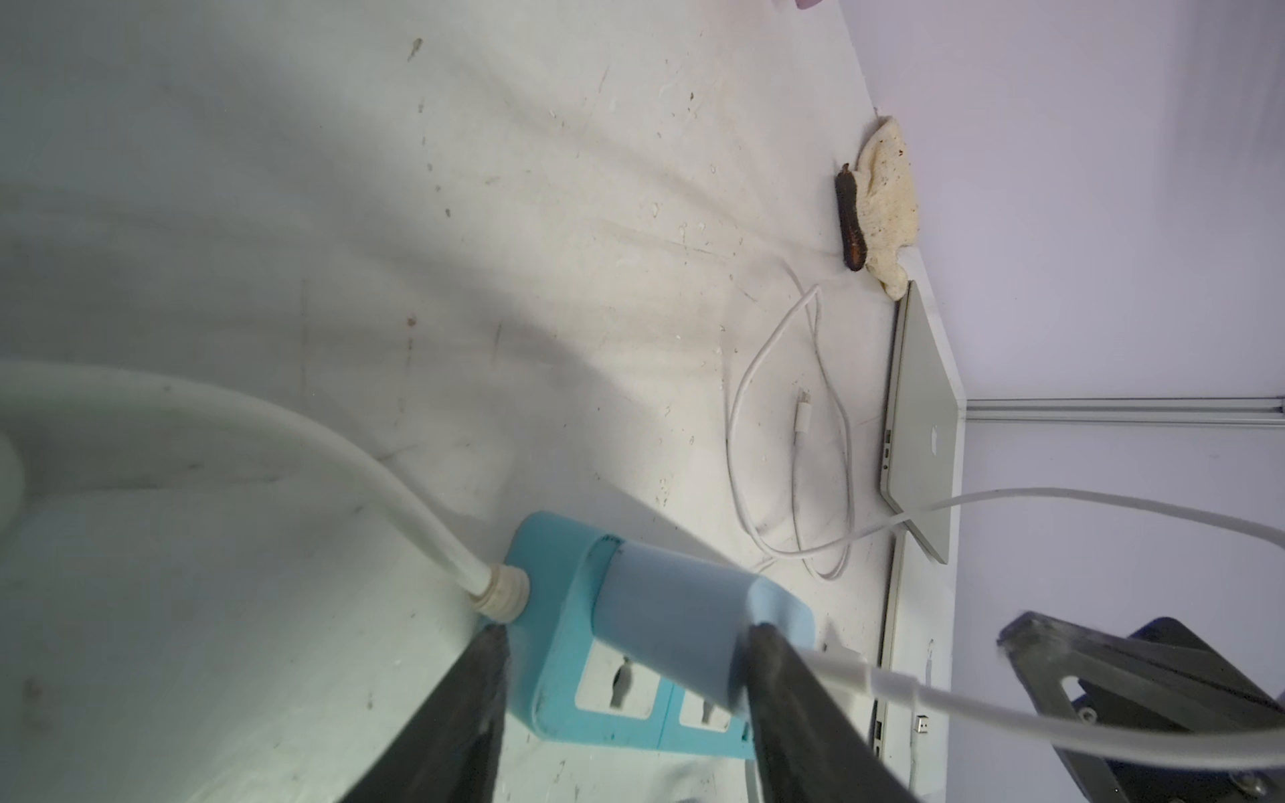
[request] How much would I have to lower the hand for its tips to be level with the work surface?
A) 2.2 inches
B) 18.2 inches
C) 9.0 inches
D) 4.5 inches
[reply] A
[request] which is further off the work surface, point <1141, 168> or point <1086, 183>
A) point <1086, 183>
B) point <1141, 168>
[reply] B
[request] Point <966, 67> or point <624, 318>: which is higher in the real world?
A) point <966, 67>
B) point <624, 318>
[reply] A
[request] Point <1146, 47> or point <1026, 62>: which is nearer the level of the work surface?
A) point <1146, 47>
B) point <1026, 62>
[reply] B
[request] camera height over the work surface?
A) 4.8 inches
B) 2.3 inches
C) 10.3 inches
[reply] A
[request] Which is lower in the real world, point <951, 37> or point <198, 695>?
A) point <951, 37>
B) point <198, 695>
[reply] B
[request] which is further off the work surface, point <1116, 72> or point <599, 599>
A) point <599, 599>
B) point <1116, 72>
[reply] B
